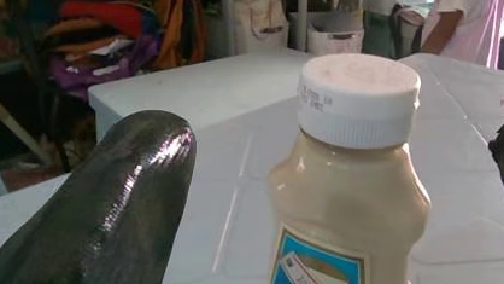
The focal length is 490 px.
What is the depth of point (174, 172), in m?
0.09
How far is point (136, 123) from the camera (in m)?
0.09
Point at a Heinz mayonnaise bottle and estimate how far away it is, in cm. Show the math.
Pixel: (345, 248)
Opposite edges: (277, 226), (422, 233)
Size in the image = sqrt((422 - 277)^2 + (233 - 226)^2) = 145 px
Actual size: about 5.0 cm
Depth = focal length * actual size / size in the image = 490 * 5.0 / 145 = 16.9 cm
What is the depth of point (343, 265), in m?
0.16
